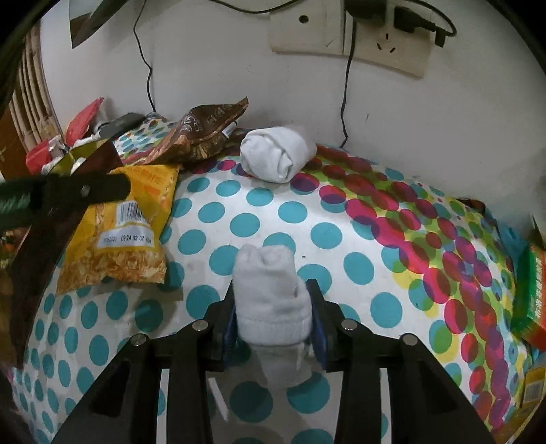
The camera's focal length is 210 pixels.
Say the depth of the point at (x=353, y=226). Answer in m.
approximately 0.16 m
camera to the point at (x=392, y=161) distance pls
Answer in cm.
approximately 21 cm
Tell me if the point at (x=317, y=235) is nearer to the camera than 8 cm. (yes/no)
no
